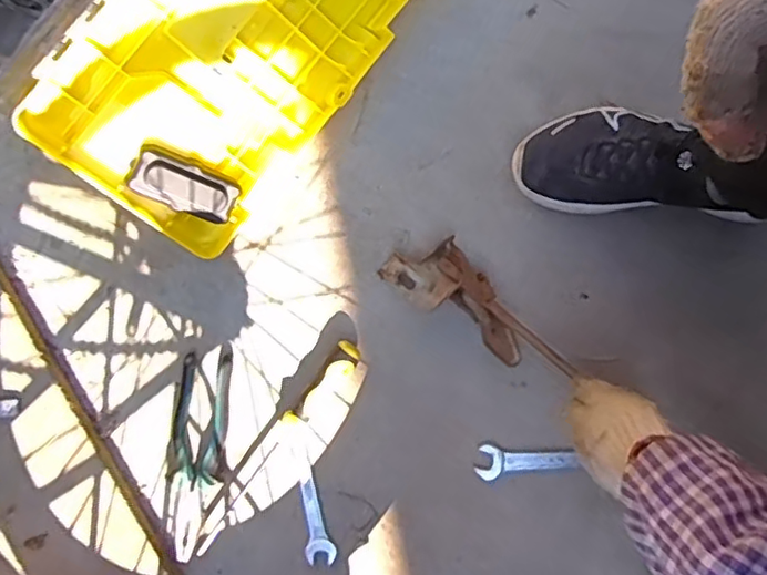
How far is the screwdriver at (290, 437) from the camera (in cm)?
65.6
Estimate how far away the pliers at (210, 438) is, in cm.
64.9
